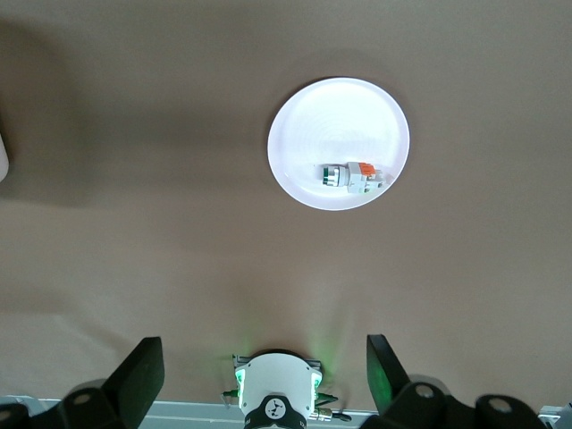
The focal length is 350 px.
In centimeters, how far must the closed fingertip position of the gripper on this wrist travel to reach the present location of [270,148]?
33.3

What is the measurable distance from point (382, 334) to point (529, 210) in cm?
34.5

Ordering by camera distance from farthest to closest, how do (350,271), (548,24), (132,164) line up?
(350,271), (132,164), (548,24)

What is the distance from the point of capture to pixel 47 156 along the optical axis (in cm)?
49.2

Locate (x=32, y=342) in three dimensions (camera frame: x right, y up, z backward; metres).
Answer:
(-0.547, -0.272, -0.733)

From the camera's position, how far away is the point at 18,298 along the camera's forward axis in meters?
0.658

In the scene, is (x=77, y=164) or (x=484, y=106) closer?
(x=484, y=106)

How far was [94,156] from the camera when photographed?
49.0 cm

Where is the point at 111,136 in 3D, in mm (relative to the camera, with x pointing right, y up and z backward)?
(-243, 109, -472)

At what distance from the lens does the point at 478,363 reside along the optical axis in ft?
2.395

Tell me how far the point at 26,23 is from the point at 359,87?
1.307 feet

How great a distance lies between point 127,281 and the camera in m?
0.624

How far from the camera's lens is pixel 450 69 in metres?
0.414

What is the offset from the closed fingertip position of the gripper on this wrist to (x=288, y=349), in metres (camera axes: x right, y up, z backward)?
(0.012, -0.220, -0.557)

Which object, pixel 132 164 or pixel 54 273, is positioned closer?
pixel 132 164

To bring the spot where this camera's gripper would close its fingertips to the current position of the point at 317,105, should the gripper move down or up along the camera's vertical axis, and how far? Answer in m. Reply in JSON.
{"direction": "up", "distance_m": 0.200}

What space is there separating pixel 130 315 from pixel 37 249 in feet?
0.666

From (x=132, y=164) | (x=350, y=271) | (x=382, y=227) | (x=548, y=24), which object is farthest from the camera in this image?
(x=350, y=271)

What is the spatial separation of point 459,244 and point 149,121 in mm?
504

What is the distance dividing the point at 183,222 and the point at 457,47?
443 mm

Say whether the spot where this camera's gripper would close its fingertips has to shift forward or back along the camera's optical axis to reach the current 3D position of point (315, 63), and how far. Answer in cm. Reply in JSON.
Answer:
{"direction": "forward", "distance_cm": 25.1}

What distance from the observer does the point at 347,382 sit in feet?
2.564

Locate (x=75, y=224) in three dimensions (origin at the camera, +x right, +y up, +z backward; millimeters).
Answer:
(-345, -14, -557)

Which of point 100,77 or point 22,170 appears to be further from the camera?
point 22,170

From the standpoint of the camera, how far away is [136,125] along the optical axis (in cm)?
46.3

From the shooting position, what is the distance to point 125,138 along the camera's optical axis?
474 mm

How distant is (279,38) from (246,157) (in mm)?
158
